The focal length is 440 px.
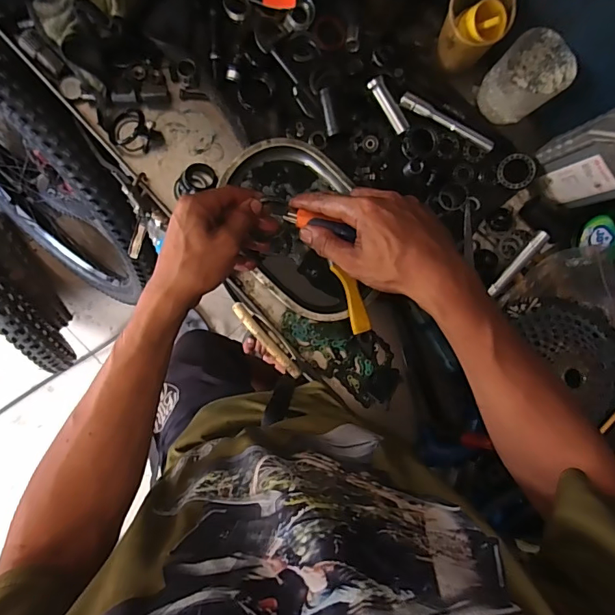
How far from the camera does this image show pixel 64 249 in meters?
1.23

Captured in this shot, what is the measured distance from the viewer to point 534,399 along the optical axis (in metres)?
0.35

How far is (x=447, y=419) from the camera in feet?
1.74

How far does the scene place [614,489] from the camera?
1.083 ft

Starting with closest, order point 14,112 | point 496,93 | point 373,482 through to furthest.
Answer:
point 373,482, point 496,93, point 14,112

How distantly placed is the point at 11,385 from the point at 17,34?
3.827ft

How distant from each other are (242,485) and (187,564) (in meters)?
0.09

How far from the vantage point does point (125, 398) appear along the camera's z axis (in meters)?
0.37

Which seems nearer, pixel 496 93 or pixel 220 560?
pixel 220 560

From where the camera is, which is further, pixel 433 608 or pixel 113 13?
pixel 113 13

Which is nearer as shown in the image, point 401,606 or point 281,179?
point 401,606

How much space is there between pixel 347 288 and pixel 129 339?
0.24 metres

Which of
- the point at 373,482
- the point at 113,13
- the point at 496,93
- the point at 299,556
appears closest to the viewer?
the point at 299,556

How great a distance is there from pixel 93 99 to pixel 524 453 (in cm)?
57.2

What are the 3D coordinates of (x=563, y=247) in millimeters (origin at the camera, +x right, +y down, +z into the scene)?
(323, -76, 556)

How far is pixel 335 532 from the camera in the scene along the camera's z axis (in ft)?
0.85

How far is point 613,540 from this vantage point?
11.14 inches

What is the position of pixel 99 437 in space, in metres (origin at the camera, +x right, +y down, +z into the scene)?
(-0.167, 0.105, 0.355)

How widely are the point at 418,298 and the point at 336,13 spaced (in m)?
0.39

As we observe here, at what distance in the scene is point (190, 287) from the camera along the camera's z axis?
0.38 metres

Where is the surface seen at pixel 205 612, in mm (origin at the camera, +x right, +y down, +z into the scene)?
(-50, 150, 216)

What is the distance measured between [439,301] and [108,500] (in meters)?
0.32

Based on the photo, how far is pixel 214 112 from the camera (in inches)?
20.77
